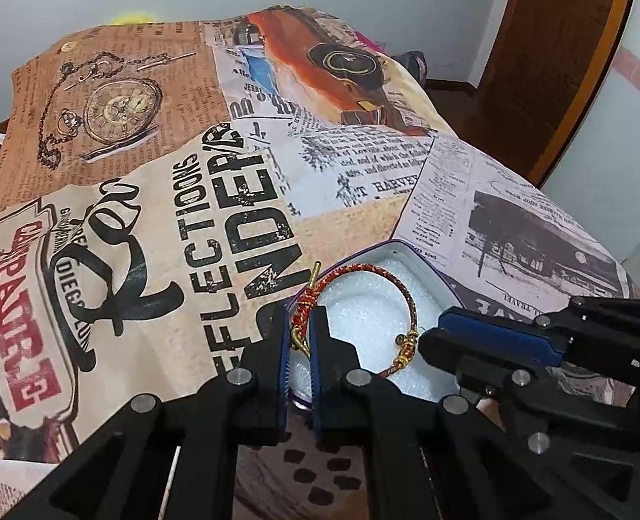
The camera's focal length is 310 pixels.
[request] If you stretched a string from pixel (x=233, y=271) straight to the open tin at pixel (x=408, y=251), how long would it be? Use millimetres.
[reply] Approximately 101 millimetres.
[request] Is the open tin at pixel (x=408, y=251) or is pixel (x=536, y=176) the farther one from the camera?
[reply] I'd go with pixel (x=536, y=176).
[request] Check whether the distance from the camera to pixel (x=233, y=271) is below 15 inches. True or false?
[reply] true
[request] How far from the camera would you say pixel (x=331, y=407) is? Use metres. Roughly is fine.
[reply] Around 0.08 metres.
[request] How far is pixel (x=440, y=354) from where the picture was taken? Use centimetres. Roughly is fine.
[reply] I'd estimate 12 centimetres.
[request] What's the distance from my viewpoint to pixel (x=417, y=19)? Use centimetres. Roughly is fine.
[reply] Roughly 126 centimetres.
